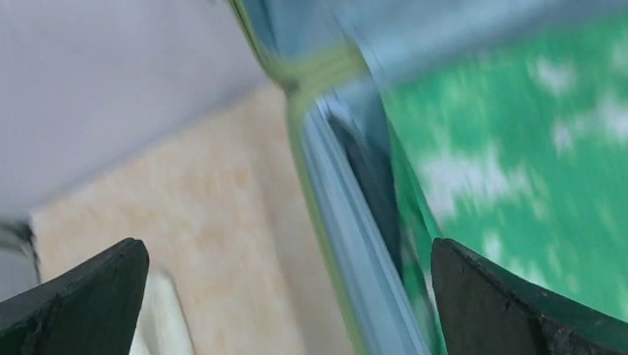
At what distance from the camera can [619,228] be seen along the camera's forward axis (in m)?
0.31

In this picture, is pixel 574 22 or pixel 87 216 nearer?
pixel 574 22

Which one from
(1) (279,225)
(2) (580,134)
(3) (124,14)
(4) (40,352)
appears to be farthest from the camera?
(1) (279,225)

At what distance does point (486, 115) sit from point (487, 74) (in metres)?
0.03

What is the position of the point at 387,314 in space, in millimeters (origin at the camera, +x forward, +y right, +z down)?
(344, 50, 94)

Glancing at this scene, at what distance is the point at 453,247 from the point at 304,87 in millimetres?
276

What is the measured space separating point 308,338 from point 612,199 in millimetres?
267

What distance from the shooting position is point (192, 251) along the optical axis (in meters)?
0.51

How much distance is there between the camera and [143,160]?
55.8cm

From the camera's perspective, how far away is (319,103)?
391mm

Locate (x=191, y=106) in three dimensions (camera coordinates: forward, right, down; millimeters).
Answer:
(536, -134, -77)

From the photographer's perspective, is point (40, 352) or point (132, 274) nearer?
point (40, 352)

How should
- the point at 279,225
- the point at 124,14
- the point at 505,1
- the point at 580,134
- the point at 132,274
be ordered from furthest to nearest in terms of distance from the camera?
1. the point at 279,225
2. the point at 124,14
3. the point at 505,1
4. the point at 580,134
5. the point at 132,274

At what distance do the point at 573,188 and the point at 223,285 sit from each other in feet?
1.04

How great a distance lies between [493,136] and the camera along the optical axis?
1.171 feet

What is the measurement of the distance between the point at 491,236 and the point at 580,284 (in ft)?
0.19

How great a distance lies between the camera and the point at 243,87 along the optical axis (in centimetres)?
54.3

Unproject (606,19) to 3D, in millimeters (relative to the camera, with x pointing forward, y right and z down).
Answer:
(347, 198, -107)

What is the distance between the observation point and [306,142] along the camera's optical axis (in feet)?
1.27

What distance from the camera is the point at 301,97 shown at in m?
0.39

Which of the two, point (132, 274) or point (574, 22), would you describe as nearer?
point (132, 274)

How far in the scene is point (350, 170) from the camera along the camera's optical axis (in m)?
0.39

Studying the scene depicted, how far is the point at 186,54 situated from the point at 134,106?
0.08 meters
